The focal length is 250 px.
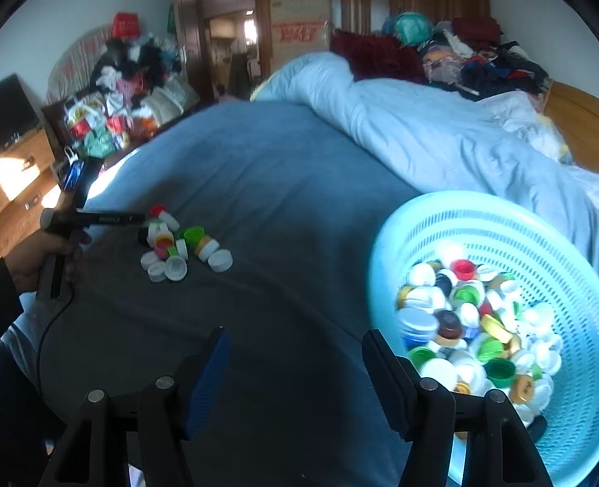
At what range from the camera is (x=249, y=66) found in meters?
3.263

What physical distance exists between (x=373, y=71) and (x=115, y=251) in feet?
5.166

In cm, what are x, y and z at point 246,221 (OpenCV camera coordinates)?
(-8.2, -3.4, 38.9)

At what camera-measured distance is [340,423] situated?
17.6 centimetres

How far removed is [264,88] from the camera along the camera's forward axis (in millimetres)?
1143

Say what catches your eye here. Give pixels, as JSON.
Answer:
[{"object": "doorway", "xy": [229, 36]}]

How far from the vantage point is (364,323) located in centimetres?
25.4

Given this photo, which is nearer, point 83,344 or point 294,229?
point 83,344

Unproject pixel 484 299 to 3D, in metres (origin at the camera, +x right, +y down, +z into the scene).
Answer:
(0.214, 0.059, 0.229)

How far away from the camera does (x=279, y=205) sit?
0.425 meters

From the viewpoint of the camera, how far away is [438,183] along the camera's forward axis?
17.88 inches

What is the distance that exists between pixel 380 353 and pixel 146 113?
1818 mm

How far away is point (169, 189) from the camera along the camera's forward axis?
0.487m

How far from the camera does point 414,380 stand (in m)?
0.069

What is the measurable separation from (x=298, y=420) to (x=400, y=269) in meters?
0.168

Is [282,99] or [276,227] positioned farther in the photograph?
[282,99]

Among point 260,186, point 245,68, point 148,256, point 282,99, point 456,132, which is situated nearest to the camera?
point 148,256

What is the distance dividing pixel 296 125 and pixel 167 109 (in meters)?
1.218
